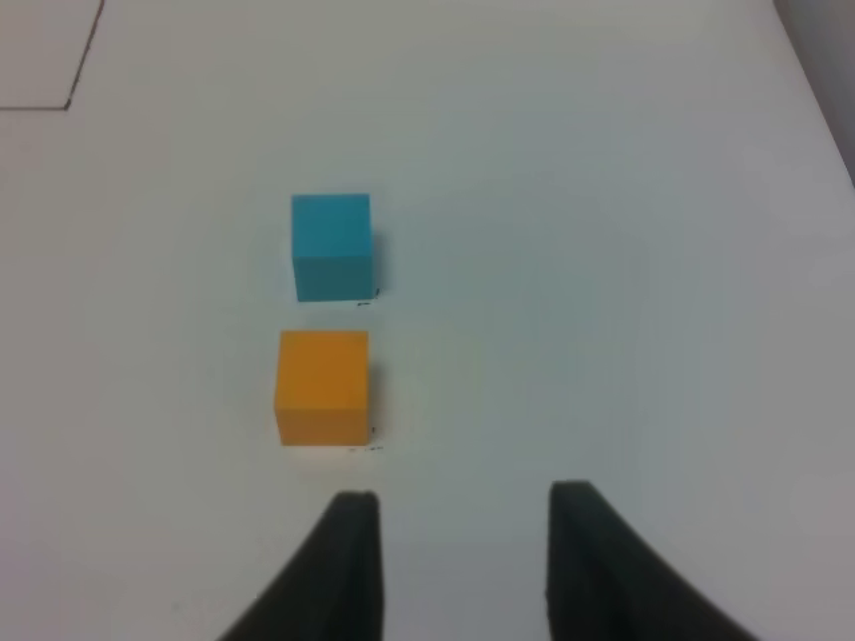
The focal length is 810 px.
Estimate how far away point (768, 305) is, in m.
0.455
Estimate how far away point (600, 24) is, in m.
0.594
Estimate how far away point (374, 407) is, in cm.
40.3
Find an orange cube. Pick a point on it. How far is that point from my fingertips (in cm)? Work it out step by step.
Where the fingertips would meet: at (447, 524), depth ≈ 12.0 cm
Orange cube: at (322, 387), depth ≈ 36.1 cm
Forward = object depth - fingertip depth = 36.1 - 12.0 = 24.1 cm
Right of the fingertips ≈ -5.0 cm
Down from the fingertips ≈ 0.0 cm
Total distance = sqrt(forward^2 + right^2 + down^2) = sqrt(24.1^2 + (-5.0)^2 + 0.0^2) = 24.6 cm
